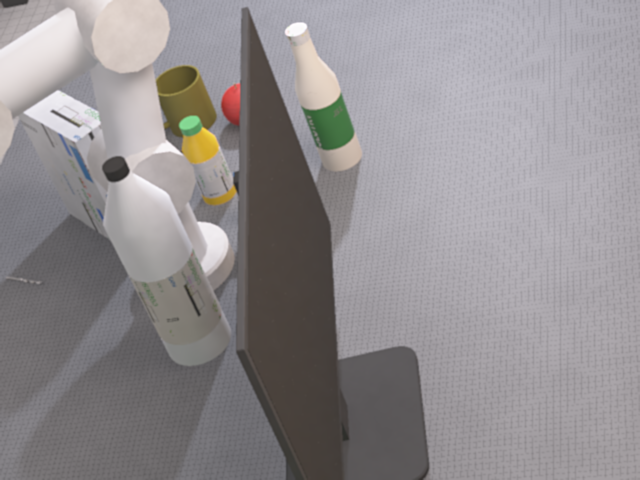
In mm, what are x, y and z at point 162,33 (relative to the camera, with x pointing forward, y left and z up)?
(1882, 193, 253)

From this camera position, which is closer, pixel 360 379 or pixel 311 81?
pixel 360 379

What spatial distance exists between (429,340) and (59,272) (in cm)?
60.8

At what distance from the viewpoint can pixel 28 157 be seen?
2.47 meters

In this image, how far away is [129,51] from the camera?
186.9 cm

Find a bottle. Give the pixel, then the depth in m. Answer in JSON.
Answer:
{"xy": [163, 266], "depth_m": 1.889}

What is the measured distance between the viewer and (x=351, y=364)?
1906mm

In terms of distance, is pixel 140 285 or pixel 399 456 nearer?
pixel 399 456

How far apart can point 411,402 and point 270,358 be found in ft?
1.38

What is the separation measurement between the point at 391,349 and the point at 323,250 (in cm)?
15.0

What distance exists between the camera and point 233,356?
6.536ft

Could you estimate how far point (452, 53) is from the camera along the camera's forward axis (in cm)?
234.7

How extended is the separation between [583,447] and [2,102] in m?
0.81

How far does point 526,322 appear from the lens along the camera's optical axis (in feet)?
6.19

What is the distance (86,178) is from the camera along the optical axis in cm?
214.6

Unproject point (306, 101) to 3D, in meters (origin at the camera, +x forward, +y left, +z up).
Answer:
(2.137, 0.019, 0.193)

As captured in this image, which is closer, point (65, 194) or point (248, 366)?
point (248, 366)

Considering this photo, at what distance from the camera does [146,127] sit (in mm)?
1951
